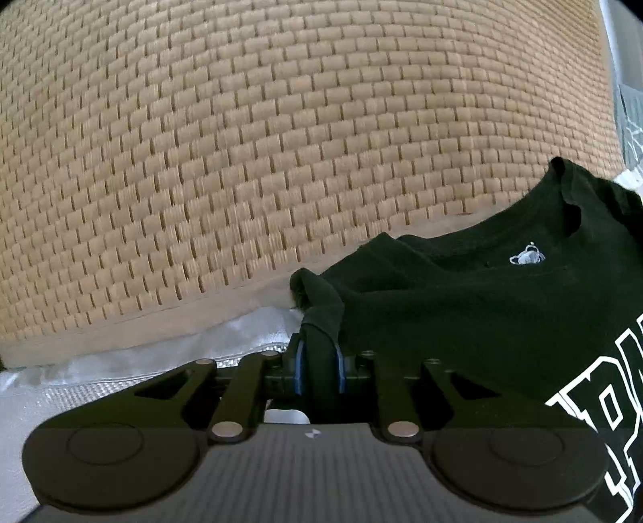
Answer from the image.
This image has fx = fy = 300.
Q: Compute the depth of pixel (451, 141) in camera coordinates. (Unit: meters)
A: Around 0.199 m
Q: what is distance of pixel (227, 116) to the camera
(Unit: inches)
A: Around 6.3 in
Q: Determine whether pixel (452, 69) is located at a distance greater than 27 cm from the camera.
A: No
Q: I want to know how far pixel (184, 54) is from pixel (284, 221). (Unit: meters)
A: Around 0.133 m
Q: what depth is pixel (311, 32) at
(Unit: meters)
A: Around 0.151 m
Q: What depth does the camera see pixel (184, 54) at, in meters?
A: Around 0.137 m
